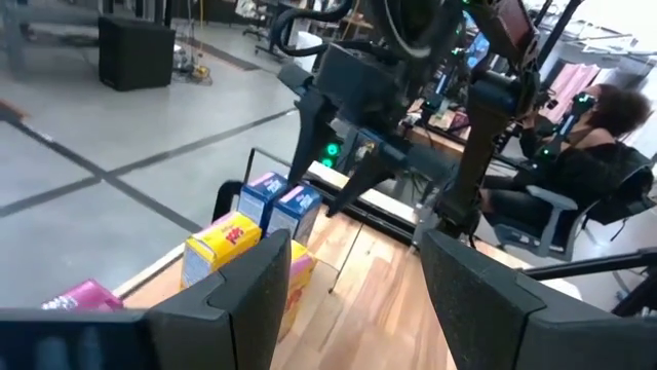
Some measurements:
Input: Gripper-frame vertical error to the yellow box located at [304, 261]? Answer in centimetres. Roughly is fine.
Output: down by 14 cm
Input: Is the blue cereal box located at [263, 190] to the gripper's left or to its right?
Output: left
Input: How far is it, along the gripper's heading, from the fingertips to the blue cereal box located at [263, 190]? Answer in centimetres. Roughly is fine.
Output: 31 cm
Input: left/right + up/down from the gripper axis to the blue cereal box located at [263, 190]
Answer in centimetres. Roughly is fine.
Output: left by 10 cm; down by 10 cm
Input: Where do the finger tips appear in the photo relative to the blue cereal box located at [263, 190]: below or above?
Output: below
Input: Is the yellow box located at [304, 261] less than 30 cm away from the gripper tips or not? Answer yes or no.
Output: yes
